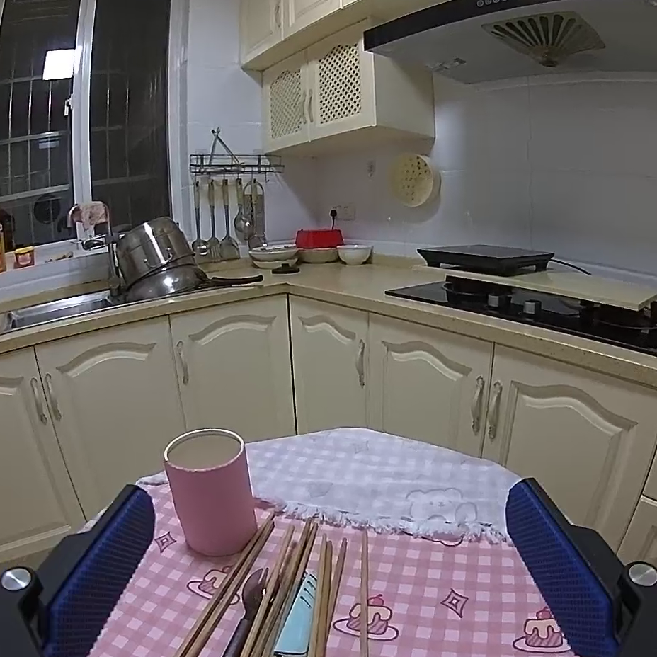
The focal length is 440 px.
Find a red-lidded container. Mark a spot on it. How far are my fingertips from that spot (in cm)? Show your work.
Where the fingertips would meet: at (336, 482), depth ≈ 12.9 cm
Red-lidded container: at (306, 237), depth ≈ 197.6 cm
Ahead = object depth - fingertip depth = 197.6 - 12.9 = 184.7 cm
Right of the fingertips ≈ -12.0 cm
Down from the fingertips ≈ -61.1 cm
Total distance = sqrt(ahead^2 + right^2 + down^2) = sqrt(184.7^2 + (-12.0)^2 + (-61.1)^2) = 194.9 cm
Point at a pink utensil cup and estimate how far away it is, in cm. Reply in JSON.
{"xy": [208, 480], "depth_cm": 37.8}
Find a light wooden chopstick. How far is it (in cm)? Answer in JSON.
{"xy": [204, 626], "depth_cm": 31.8}
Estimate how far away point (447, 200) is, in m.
1.55
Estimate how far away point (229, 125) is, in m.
1.76
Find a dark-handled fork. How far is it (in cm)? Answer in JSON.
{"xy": [255, 585], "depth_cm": 36.3}
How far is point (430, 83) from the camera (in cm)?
142.0
